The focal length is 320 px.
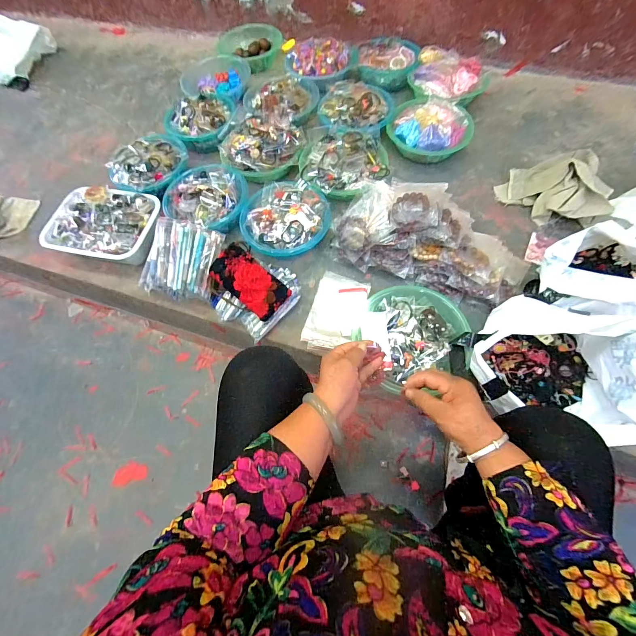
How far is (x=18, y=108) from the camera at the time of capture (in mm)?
1200

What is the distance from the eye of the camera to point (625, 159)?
934 millimetres

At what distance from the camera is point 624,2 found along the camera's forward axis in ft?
3.054

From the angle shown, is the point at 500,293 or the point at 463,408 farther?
the point at 500,293

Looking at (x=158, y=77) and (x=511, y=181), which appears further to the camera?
(x=158, y=77)

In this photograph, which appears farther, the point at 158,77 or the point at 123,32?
the point at 123,32

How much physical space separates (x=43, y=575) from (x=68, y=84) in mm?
1642

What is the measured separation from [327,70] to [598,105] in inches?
34.26

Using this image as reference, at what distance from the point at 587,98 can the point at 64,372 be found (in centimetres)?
183.8

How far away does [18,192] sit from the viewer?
100.9cm

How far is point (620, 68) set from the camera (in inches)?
41.36

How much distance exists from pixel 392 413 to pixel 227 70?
1.283 meters

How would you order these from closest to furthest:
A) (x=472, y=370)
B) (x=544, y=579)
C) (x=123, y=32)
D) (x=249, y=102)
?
(x=544, y=579), (x=472, y=370), (x=249, y=102), (x=123, y=32)

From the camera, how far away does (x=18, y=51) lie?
1226 millimetres

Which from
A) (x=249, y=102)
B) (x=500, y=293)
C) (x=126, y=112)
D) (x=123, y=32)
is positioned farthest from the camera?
(x=123, y=32)

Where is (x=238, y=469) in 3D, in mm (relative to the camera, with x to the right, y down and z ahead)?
(-89, 170, 355)

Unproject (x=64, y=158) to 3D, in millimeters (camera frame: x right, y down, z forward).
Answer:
(-850, -534, 1060)

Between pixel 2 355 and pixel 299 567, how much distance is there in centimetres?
123.7

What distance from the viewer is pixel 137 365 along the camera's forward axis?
0.951 metres

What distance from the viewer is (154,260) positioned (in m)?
0.735

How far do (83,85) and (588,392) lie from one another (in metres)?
1.878

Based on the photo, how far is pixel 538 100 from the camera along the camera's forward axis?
1050 mm

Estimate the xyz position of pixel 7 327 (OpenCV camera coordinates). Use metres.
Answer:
(-1.019, 0.033, 1.037)
